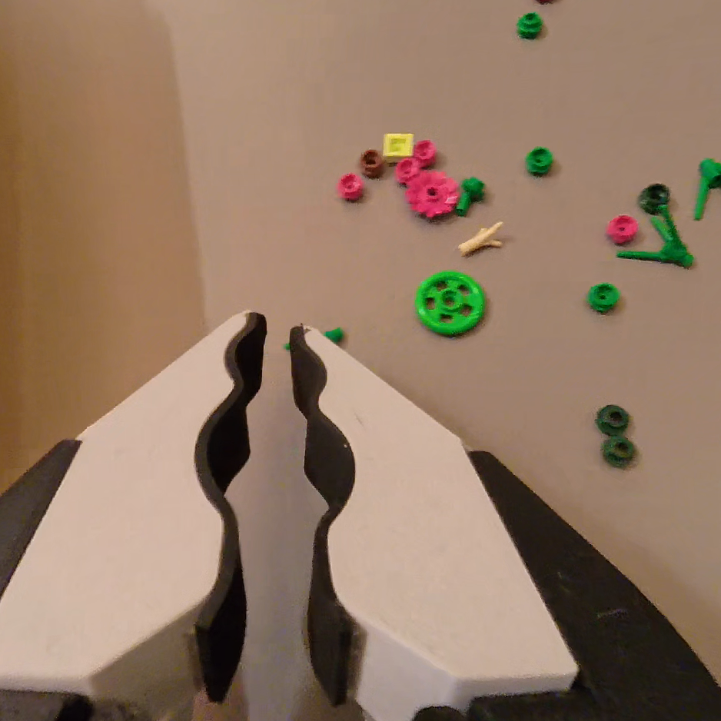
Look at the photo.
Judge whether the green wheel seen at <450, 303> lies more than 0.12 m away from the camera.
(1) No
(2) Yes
(2) Yes
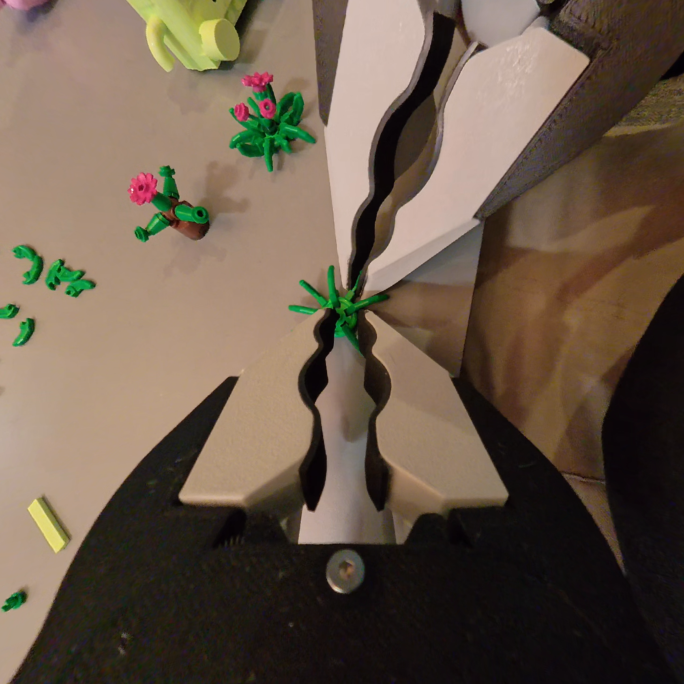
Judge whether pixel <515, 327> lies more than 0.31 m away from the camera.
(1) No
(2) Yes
(1) No
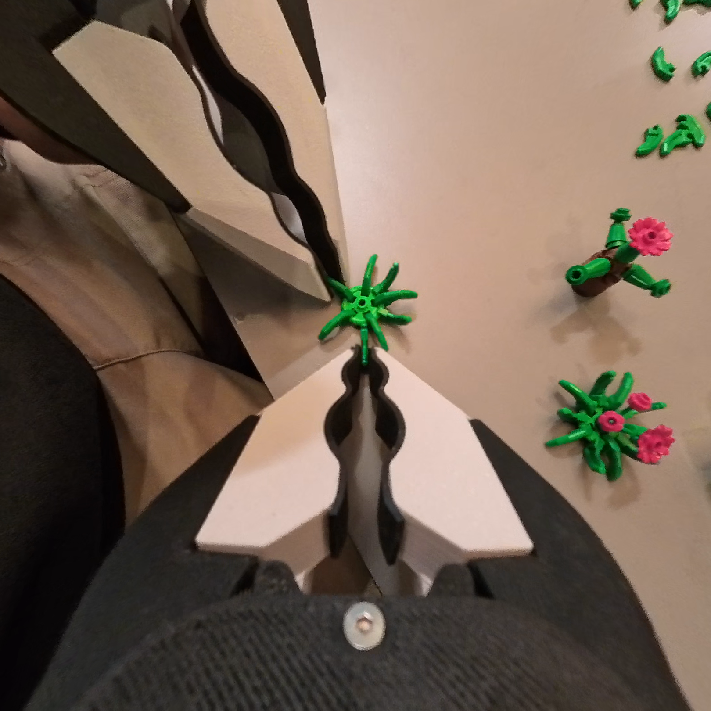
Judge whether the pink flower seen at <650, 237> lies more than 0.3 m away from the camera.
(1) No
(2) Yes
(1) No
